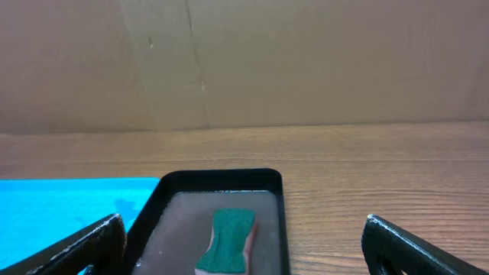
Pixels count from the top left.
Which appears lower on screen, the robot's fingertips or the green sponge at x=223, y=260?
In the image, the green sponge at x=223, y=260 appears lower than the robot's fingertips.
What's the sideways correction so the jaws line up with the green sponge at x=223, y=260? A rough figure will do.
It comes to 21 millimetres to the left.
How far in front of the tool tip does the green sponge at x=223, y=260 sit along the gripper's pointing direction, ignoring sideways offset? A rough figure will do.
112 millimetres from the fingertips.
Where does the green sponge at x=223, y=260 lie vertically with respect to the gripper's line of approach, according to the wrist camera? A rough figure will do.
Estimate: 157 millimetres down.
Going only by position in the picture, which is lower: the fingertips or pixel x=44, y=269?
Pixel x=44, y=269 is lower in the picture.
